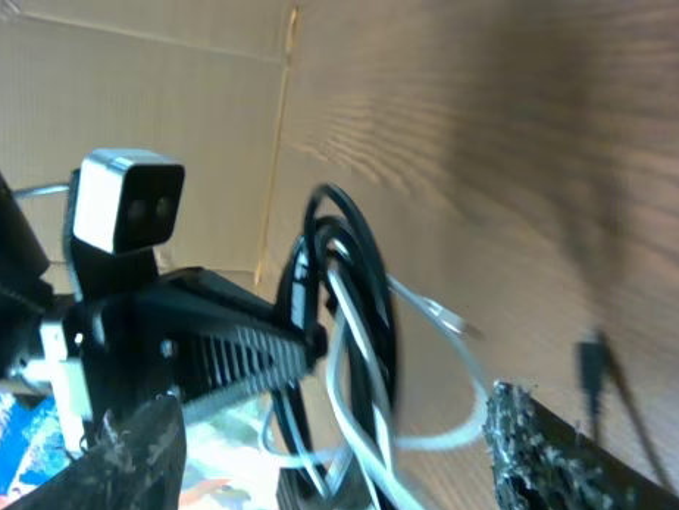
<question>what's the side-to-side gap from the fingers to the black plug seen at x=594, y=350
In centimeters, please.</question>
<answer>For the black plug seen at x=594, y=350: 12.0 cm to the right.</answer>
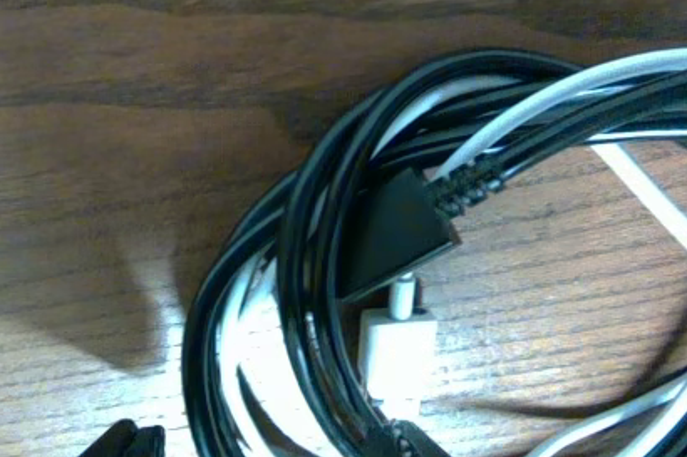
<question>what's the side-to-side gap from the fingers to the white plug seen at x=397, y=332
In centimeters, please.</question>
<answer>For the white plug seen at x=397, y=332: 2.5 cm to the right.</answer>
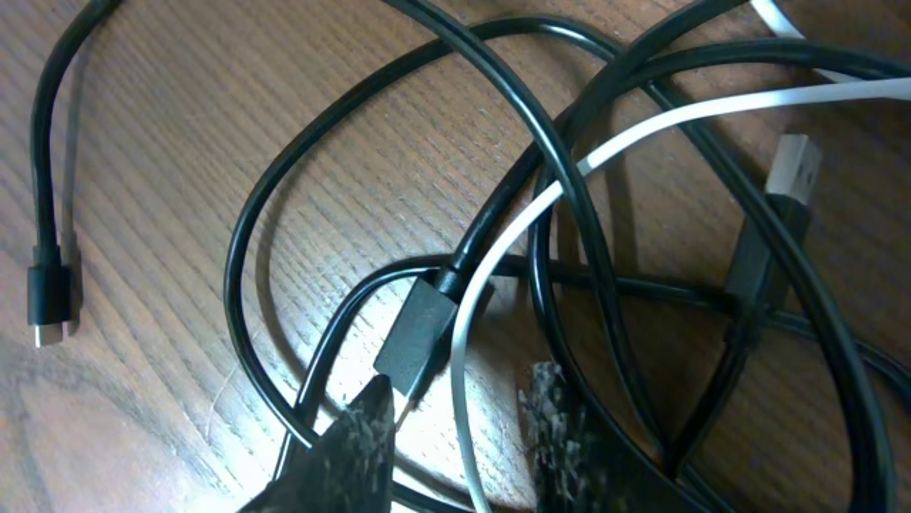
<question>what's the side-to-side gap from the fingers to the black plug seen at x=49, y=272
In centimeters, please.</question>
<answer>For the black plug seen at x=49, y=272: 12.6 cm to the left.</answer>
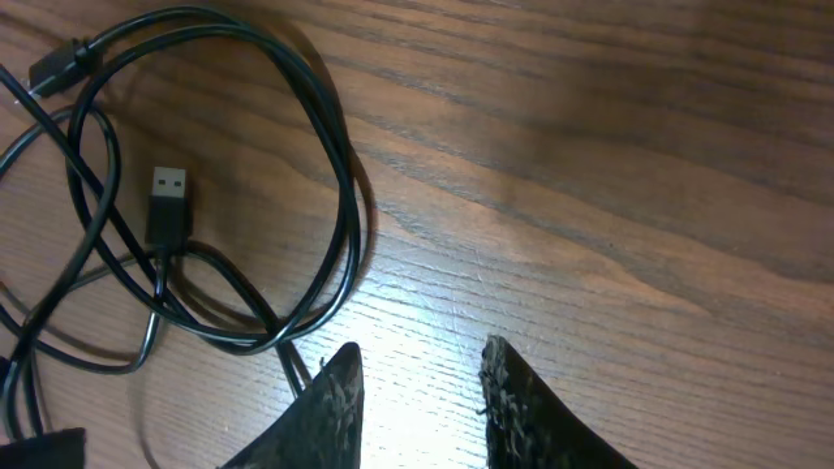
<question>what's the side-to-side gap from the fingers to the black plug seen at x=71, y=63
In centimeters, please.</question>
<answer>For the black plug seen at x=71, y=63: 14.9 cm to the left.</answer>
